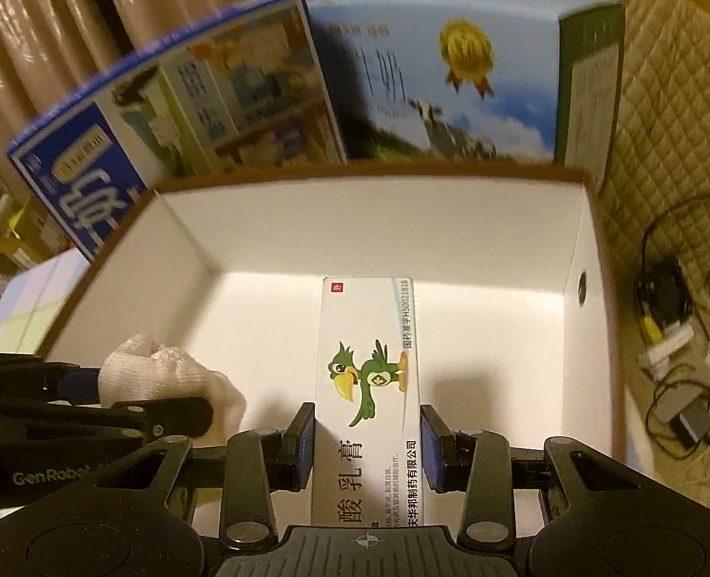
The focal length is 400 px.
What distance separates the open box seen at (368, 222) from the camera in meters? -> 0.295m
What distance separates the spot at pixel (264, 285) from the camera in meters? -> 0.376m
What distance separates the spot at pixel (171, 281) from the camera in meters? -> 0.357m
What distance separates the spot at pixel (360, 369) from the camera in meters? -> 0.135m
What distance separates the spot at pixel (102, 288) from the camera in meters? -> 0.282m
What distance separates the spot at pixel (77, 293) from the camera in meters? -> 0.262m
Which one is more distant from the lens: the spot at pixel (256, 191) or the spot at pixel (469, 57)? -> The spot at pixel (256, 191)
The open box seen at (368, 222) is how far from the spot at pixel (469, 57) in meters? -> 0.142m
